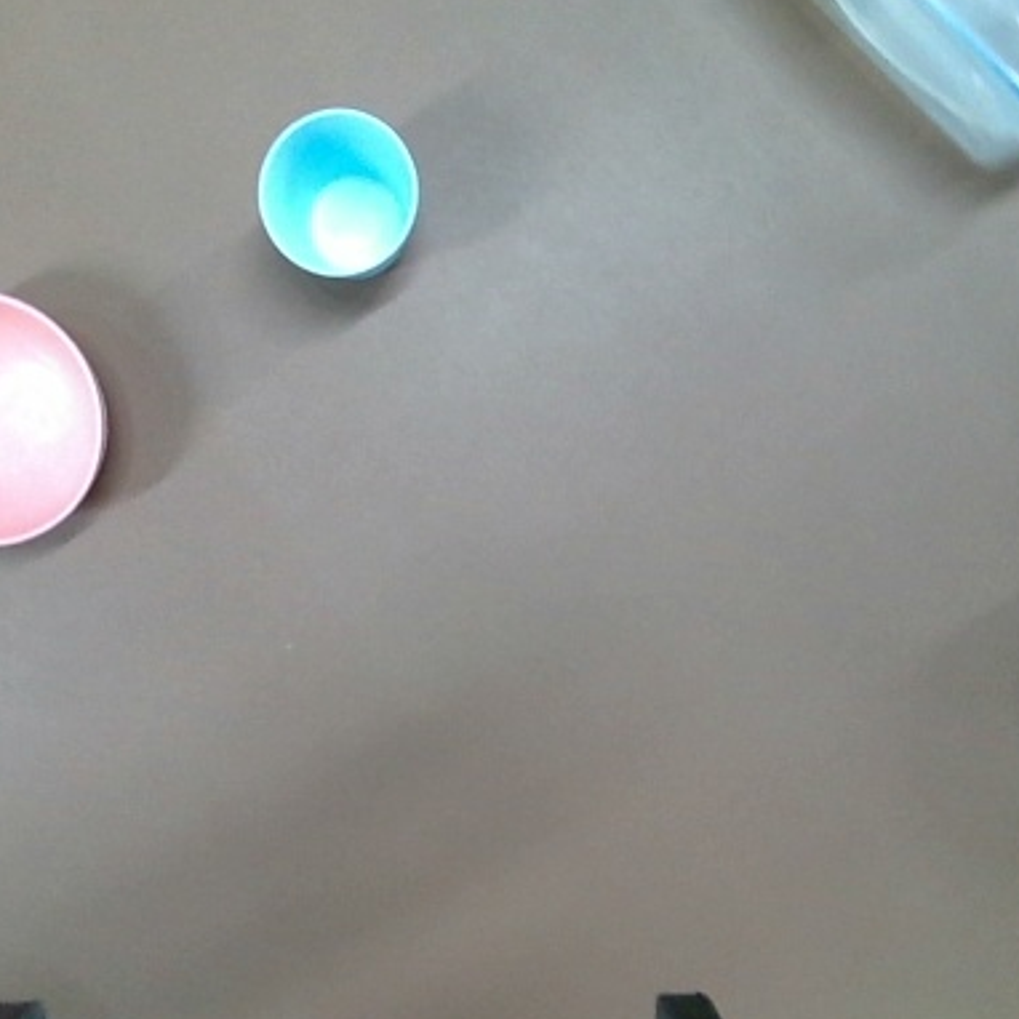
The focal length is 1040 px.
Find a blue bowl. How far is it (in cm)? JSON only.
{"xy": [340, 177], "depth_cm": 56.0}
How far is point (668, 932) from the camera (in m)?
0.644
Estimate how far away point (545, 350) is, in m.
0.579
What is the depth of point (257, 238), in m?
0.575
